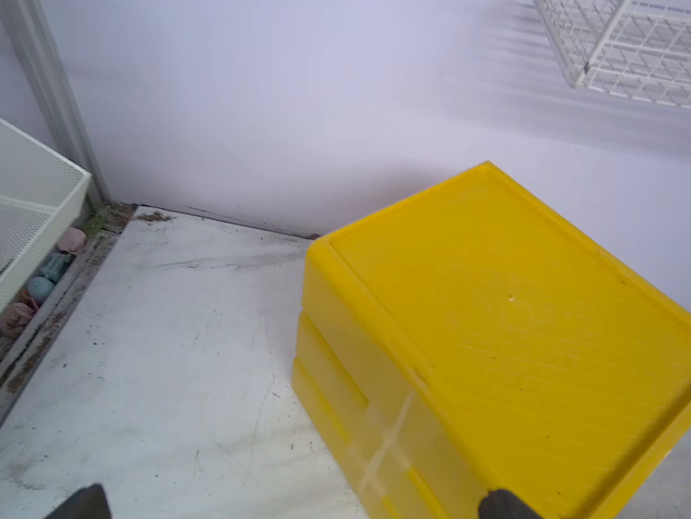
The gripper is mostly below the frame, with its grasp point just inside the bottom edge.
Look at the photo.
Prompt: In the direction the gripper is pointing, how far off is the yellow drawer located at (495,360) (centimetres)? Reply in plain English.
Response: Counting only the direction the gripper points, the yellow drawer located at (495,360) is ahead of the jaw tips by 11.7 centimeters.

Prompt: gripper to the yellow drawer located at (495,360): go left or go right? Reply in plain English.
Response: The lateral correction needed for the yellow drawer located at (495,360) is to the right.

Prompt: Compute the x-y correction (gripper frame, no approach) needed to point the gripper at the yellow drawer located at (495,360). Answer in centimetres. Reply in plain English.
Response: To line the gripper up with the yellow drawer located at (495,360) in its own frame, it should move 11.3 centimeters to the right and 4.4 centimeters down.

